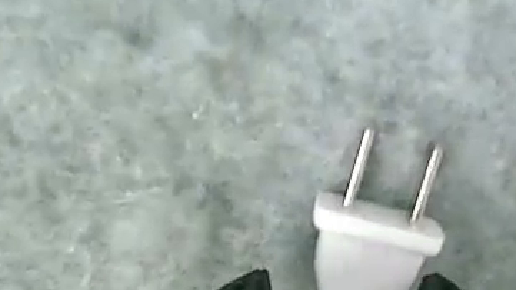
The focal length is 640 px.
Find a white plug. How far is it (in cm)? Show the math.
Pixel: (375, 247)
Opposite edges: (315, 263), (420, 266)
Size in the image = √((420 − 315)² + (266 − 263)²) = 105 px
Physical size ≈ 2.0 cm
Distance = focal length × physical size / size in the image = 640 × 2.0 / 105 = 12.2 cm
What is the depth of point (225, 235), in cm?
12.8
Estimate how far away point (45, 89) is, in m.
0.115
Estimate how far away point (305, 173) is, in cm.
12.3
